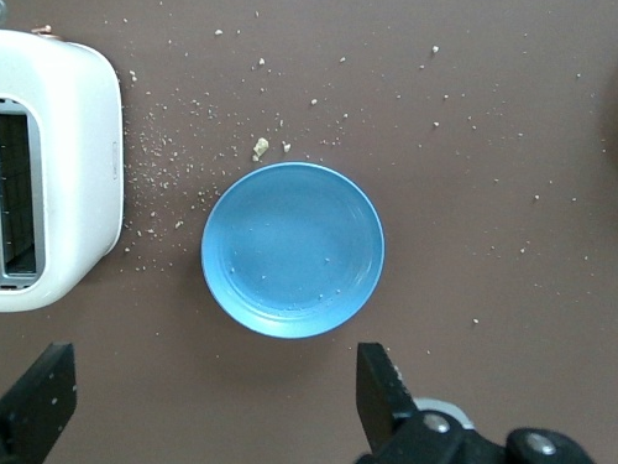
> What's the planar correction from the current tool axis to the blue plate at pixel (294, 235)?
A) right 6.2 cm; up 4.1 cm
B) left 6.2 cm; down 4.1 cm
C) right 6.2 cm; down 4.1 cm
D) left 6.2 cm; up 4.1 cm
C)
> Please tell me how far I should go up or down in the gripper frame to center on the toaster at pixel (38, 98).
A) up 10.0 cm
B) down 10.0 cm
A)
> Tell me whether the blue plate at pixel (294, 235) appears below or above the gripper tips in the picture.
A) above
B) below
A)
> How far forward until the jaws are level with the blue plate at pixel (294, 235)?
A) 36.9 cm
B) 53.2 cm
A)
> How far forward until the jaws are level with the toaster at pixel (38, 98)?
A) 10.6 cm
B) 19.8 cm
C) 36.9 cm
B)
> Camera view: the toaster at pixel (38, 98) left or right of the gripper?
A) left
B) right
A)
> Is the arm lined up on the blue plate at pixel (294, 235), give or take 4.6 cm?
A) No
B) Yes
A)
